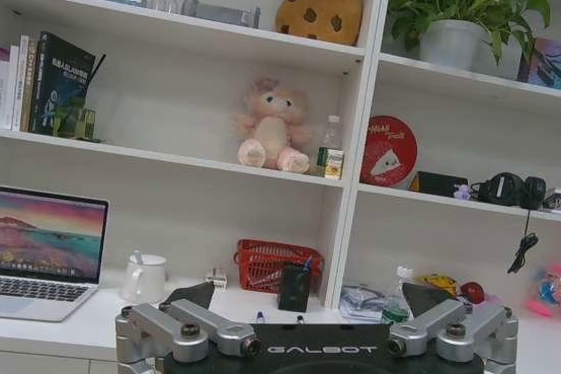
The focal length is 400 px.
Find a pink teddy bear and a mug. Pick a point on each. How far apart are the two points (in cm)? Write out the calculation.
Pink teddy bear: pixel (271, 127), depth ≈ 113.2 cm
Mug: pixel (144, 284), depth ≈ 88.8 cm
Offset across the image ≈ 48.3 cm
Depth offset = 113.2 − 88.8 = 24.4 cm
Straight-line distance = √(offset across the image² + depth offset²) = √(48.3² + 24.4²) = 54.1 cm
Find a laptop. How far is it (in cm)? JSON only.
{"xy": [35, 241], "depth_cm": 91.3}
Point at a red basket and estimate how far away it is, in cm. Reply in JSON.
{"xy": [260, 260], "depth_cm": 109.2}
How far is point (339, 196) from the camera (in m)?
1.08
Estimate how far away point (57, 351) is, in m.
0.67
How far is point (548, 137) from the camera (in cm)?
135.0
